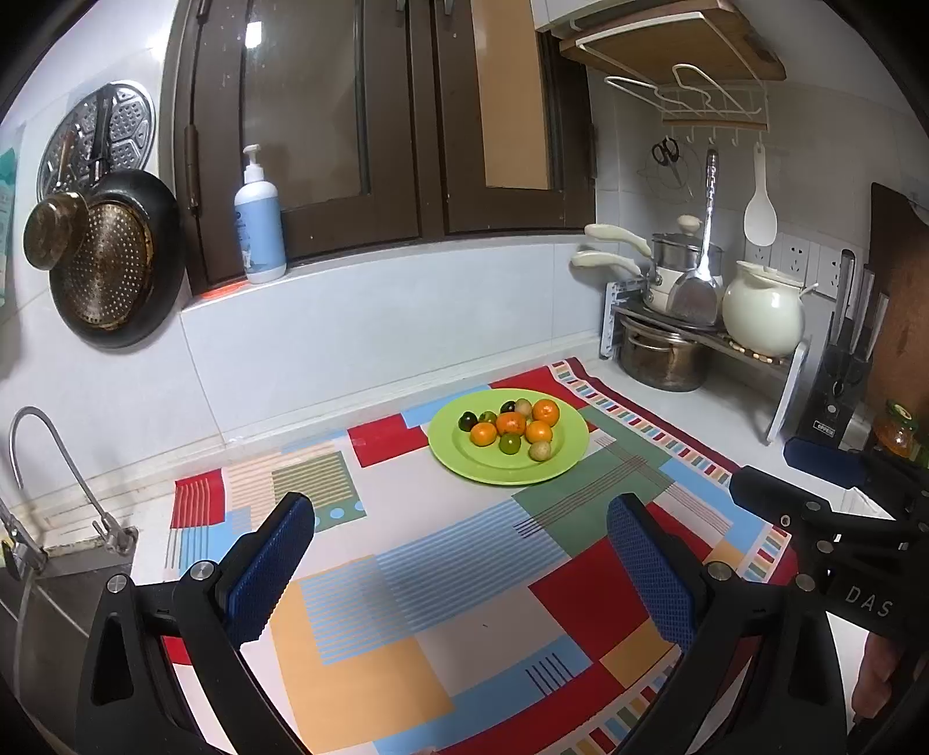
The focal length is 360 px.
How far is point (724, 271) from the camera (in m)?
0.548
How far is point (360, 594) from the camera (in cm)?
29.1
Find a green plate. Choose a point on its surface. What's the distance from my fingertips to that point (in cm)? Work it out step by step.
Where the fingertips would meet: at (459, 487), depth ≈ 13.1 cm
Green plate: at (482, 465), depth ≈ 43.9 cm
Ahead = object depth − fingertip depth = 43.9 − 13.1 = 30.8 cm
Right of the fingertips ≈ 2.8 cm
Down from the fingertips ≈ 5.4 cm
Straight-line distance = √(ahead² + right² + down²) = √(30.8² + 2.8² + 5.4²) = 31.4 cm
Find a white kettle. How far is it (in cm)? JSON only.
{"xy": [749, 323], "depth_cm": 39.8}
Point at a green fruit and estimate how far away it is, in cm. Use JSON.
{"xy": [511, 441], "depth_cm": 45.3}
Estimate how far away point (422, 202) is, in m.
0.500
